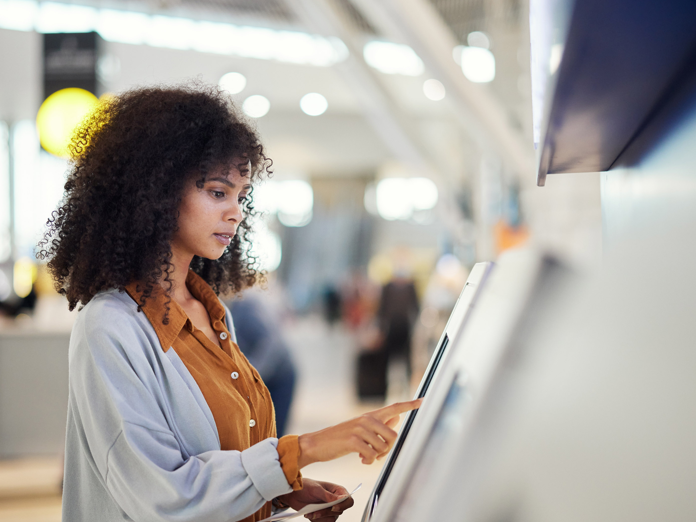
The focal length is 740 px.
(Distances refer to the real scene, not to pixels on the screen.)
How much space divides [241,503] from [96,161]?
70 cm

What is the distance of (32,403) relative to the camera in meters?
6.36

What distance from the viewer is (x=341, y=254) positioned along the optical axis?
19.9 metres

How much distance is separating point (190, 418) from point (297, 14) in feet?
42.8

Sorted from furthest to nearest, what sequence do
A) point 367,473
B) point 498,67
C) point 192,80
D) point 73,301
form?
point 498,67
point 367,473
point 192,80
point 73,301

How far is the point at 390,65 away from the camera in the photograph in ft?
52.6

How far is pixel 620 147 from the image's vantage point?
1070 millimetres

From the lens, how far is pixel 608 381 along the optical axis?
53 cm

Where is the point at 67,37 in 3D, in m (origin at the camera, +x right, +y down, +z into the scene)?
(-2.20, -1.75, 5.70)

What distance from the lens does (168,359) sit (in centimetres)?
122

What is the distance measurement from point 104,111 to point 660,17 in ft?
3.81

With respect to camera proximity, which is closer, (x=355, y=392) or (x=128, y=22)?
(x=355, y=392)

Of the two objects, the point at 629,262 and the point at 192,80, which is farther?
the point at 192,80

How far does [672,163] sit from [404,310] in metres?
8.38

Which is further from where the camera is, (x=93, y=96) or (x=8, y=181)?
(x=8, y=181)

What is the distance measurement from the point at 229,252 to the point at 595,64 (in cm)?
124

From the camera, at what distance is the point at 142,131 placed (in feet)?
4.49

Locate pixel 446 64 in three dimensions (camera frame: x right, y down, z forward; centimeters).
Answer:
(97, -194, 739)

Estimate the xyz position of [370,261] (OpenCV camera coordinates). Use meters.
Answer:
(0.58, 0.03, 19.81)

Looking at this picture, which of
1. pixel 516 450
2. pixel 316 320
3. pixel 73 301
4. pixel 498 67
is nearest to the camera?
pixel 516 450

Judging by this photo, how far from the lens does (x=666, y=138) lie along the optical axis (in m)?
0.88

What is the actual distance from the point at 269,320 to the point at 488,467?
148 inches

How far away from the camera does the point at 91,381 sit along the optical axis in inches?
44.3
